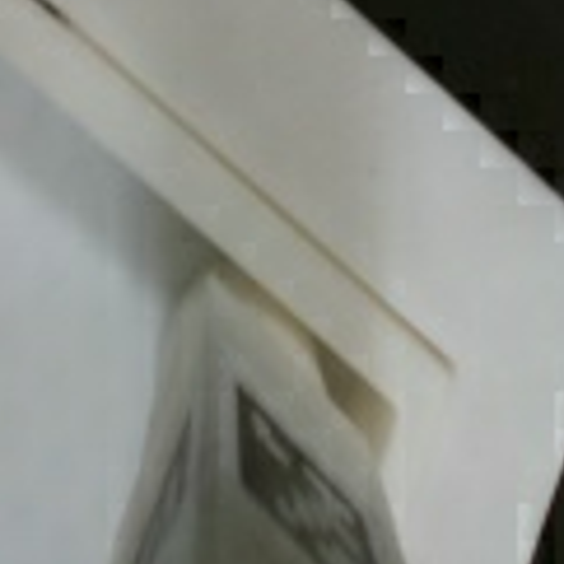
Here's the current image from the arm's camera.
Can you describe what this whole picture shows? This is a blurry, tilted close-up of a pale, off-white surface with a long straight ledge or edge running diagonally across it. Below the ledge is a whitish, bag-like or packet-like object with dark printed patches. Dark areas show at the right-hand corners.
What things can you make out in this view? I can see a pale panel with a diagonal ledge and groove, and a whitish packet-like object with dark printed patches.
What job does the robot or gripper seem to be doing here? It's not clear from this one blurry view, though the camera is close to a packet-like object beside a pale ledge.
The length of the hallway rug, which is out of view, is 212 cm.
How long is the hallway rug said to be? 212 cm
As seen in the photo, which lies farther from the camera: the spot at pixel [328, 319] or the point located at [268, 529]? the spot at pixel [328, 319]
What's the depth to the spot at pixel [184, 109]? 11.2 cm
Would the spot at pixel [16, 319] be farther from the viewpoint than the spot at pixel [300, 519]? yes
